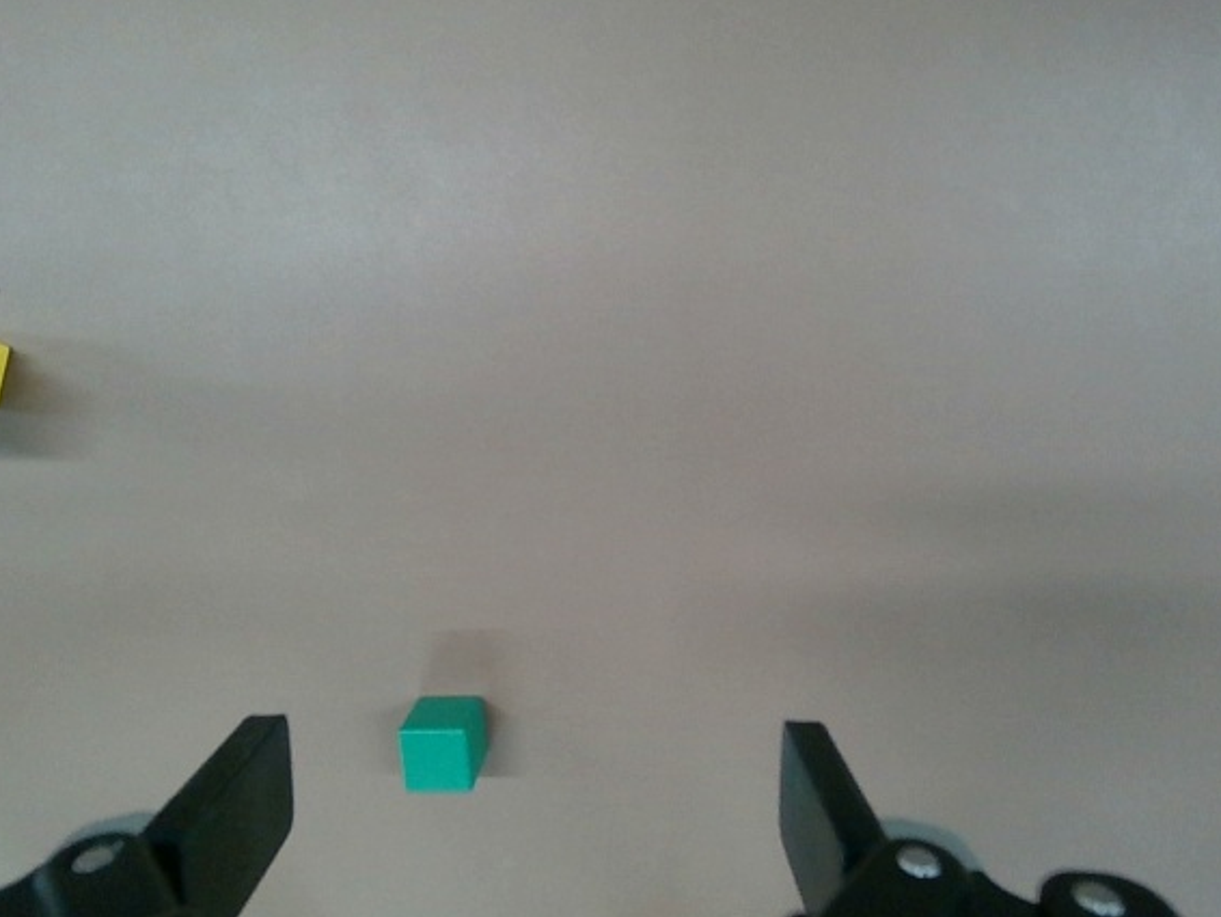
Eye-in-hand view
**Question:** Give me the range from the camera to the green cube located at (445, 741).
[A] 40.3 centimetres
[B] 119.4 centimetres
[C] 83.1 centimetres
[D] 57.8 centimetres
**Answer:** D

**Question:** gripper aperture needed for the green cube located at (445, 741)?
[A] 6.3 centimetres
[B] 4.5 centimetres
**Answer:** A

